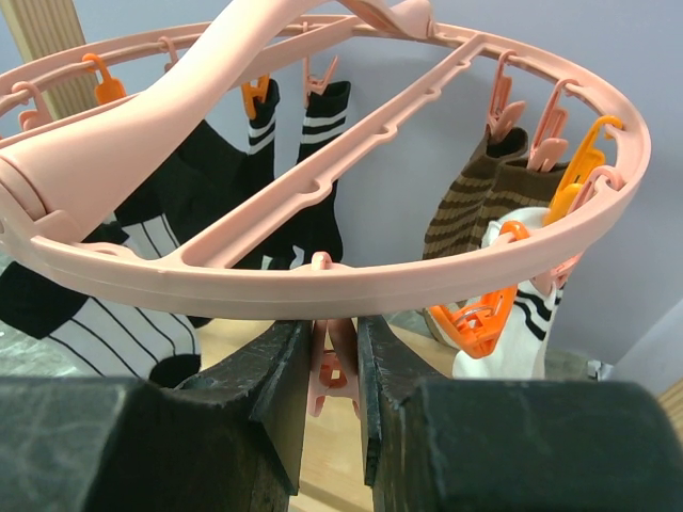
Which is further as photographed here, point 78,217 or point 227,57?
point 227,57

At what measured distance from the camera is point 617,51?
341 mm

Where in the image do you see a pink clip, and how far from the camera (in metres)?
(331, 373), 0.140 metres

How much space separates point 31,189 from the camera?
0.389ft

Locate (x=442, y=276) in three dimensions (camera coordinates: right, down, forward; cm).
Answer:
(2.5, 0.6, 11.3)

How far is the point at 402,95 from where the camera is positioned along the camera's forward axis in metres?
0.215

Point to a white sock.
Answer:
(512, 331)

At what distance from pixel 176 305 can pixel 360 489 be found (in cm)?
42.8

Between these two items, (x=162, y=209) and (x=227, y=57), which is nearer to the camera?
(x=227, y=57)

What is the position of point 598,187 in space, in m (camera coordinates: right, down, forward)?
(0.096, -0.026, 0.161)

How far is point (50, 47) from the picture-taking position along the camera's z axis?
0.314m

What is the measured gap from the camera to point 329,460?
1.573 ft

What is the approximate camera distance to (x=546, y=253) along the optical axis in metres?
0.130

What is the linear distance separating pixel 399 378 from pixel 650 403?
49 millimetres

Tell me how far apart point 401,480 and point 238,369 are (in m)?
0.052

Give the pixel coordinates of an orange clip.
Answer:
[480,315]

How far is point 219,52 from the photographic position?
0.553ft

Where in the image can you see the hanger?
[320, 277]

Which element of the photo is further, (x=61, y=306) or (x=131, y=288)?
(x=61, y=306)

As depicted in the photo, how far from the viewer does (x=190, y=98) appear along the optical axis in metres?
0.155

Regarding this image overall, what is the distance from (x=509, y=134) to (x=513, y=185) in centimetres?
5.0
